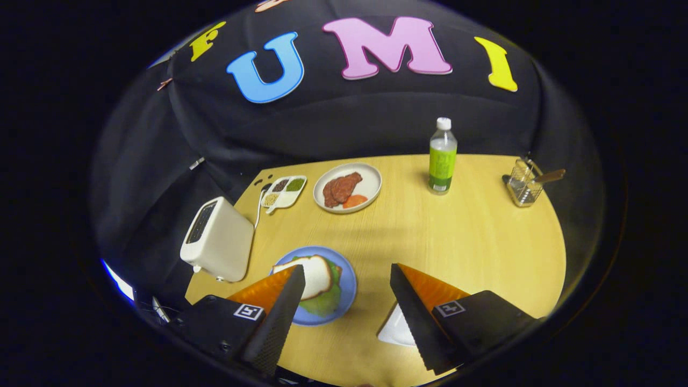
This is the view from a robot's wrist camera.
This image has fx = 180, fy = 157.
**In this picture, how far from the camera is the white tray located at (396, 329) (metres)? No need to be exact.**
approx. 0.22 m

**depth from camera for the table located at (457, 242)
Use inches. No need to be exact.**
approx. 12 in

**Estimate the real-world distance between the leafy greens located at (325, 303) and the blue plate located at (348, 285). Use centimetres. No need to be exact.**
approx. 6 cm

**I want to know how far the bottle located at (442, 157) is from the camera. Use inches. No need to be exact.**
approx. 13 in

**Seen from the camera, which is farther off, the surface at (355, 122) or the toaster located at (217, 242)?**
the surface at (355, 122)

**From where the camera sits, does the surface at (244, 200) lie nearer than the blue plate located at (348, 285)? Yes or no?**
no

